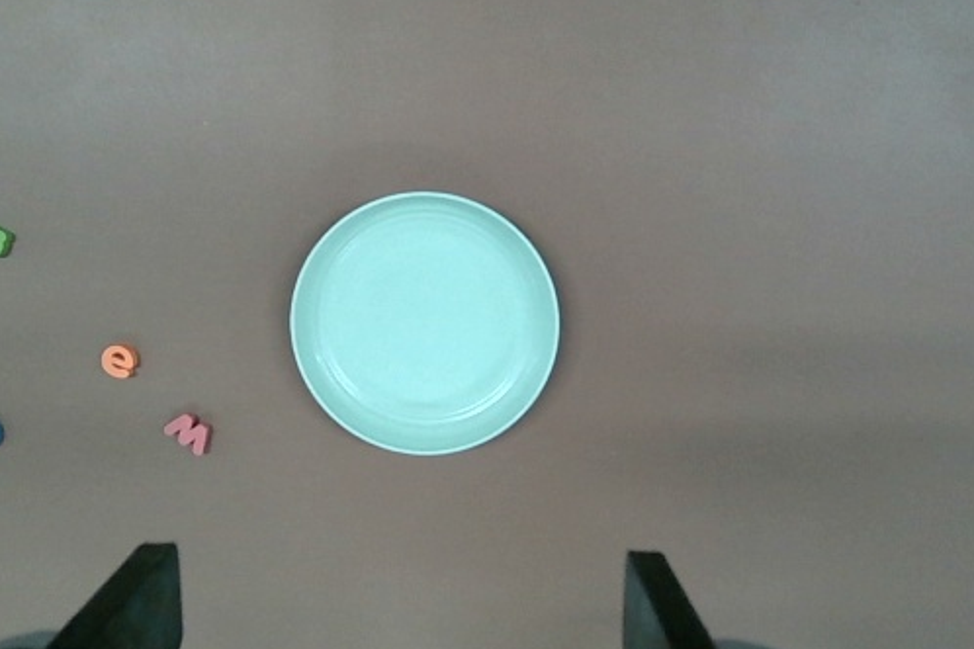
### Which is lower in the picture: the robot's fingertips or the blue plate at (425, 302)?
The robot's fingertips.

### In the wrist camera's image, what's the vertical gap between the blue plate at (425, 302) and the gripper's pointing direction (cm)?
Up by 0.3 cm.

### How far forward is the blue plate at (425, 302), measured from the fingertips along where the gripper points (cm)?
41.6 cm.

